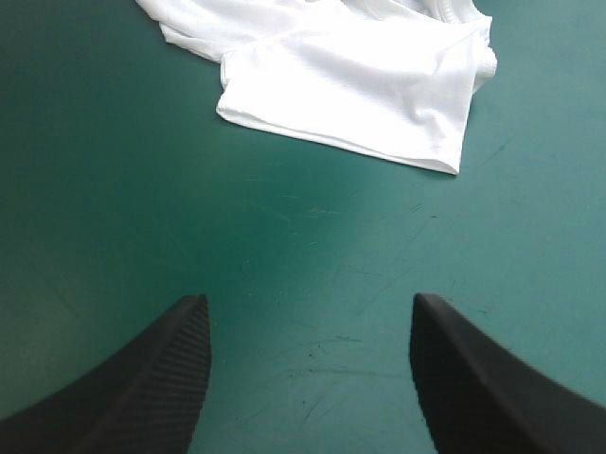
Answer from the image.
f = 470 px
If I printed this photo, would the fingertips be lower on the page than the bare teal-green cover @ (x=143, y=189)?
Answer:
yep
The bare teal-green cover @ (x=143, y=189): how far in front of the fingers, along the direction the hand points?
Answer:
205 mm
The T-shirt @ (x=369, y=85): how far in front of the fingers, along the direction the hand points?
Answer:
278 mm
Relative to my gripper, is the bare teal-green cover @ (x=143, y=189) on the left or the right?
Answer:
left
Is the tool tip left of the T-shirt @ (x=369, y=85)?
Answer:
yep
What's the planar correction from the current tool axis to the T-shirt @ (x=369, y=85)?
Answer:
51 mm right / 30 mm up
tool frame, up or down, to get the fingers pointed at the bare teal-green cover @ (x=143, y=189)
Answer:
down
